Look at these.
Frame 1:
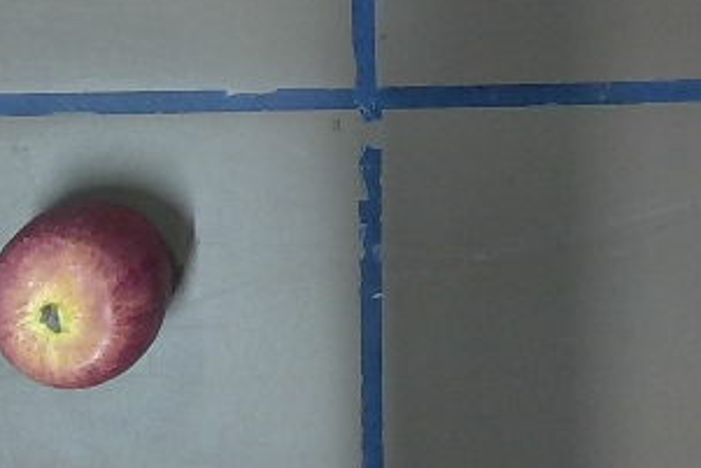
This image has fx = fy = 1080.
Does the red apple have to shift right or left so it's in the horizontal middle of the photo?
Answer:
right
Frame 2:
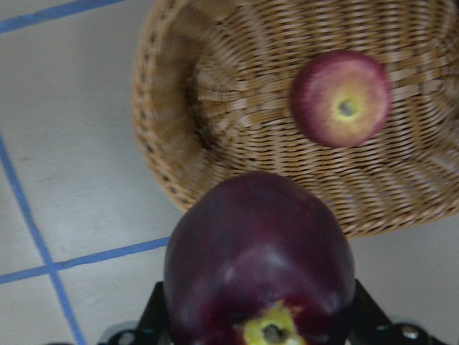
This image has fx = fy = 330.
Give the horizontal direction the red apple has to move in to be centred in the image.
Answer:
left
